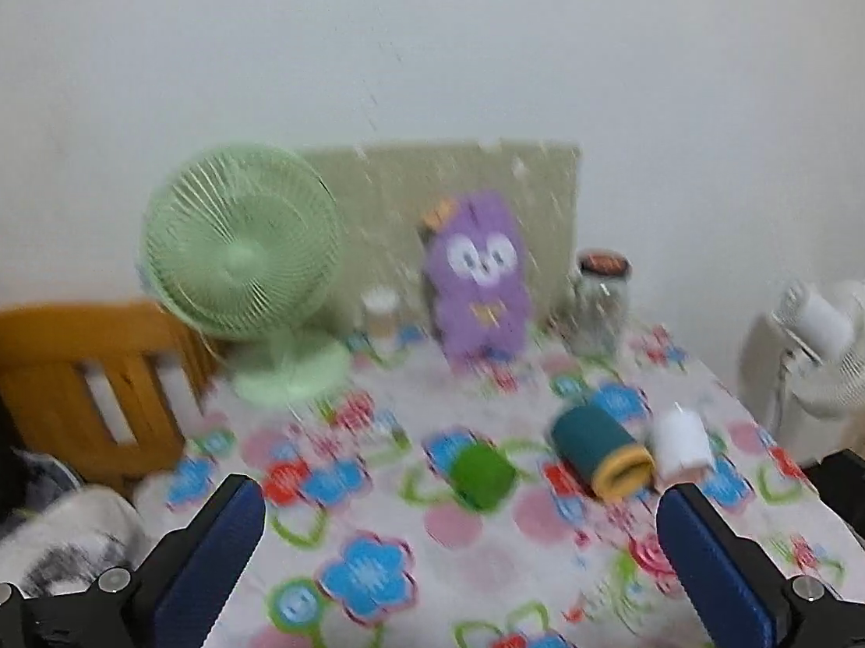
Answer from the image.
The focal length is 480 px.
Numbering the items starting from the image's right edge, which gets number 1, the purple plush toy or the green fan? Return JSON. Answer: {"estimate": "the purple plush toy"}
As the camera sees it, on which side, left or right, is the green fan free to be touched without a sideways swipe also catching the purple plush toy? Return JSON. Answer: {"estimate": "left"}
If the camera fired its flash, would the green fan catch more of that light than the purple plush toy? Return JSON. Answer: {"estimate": "yes"}
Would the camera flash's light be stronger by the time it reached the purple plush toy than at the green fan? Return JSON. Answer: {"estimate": "no"}
